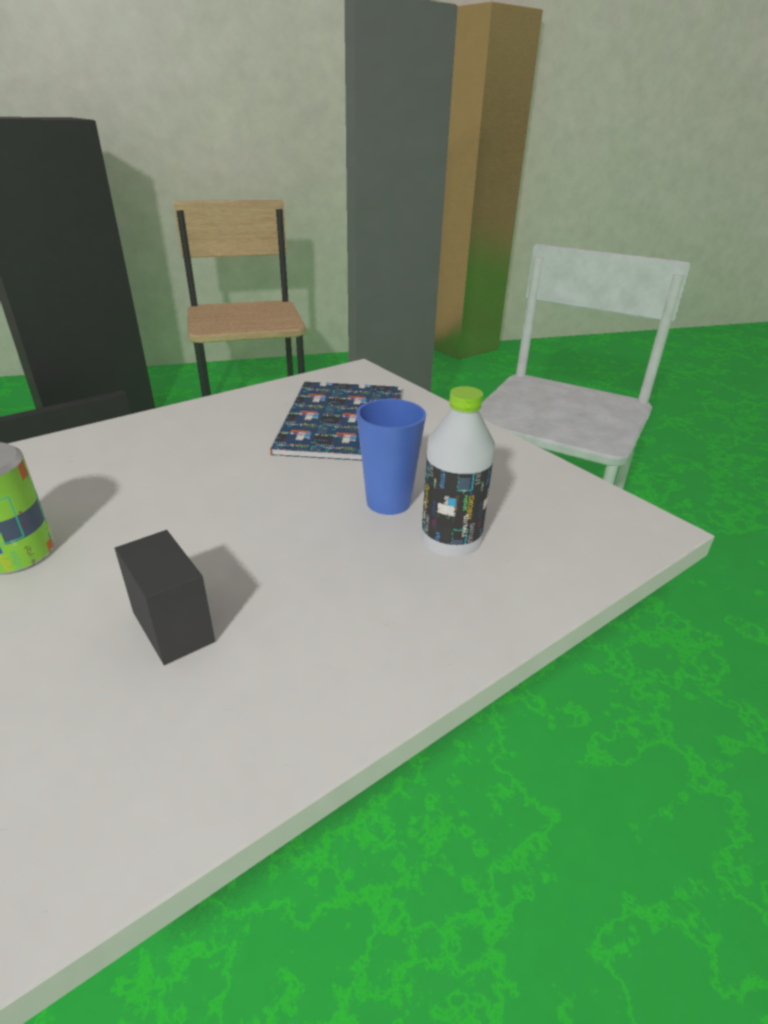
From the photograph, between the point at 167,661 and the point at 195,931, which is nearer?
the point at 167,661

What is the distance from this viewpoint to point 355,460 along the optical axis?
30.92 inches

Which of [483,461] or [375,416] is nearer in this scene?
[483,461]

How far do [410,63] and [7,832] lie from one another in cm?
198.2

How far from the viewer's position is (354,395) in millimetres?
936

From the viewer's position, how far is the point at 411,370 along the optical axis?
2.224 metres

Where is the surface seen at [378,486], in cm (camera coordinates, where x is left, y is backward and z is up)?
(0.6, -66.0, 2.8)

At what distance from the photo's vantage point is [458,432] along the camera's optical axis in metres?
0.556

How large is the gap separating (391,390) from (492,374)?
2.363 metres

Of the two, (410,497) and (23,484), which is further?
(410,497)

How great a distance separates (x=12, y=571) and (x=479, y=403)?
0.475 m

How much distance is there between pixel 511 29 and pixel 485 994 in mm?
3328

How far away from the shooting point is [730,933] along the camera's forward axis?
1039mm

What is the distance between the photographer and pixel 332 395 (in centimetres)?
93.4

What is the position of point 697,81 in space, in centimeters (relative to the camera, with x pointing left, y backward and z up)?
(-163.6, -313.3, 224.7)

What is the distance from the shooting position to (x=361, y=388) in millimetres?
959

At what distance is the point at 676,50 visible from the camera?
302.4cm
